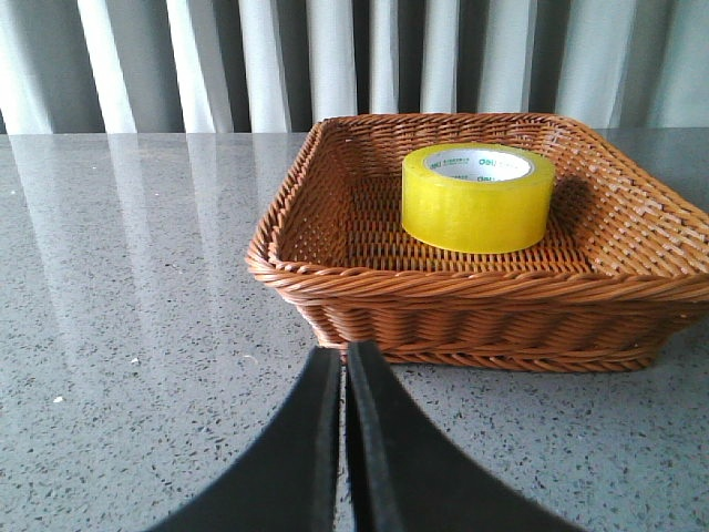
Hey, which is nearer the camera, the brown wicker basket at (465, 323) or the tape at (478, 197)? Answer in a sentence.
The brown wicker basket is in front.

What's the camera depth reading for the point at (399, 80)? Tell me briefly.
Close to 29 inches.

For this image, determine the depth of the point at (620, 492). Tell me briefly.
Somewhere near 9 inches.

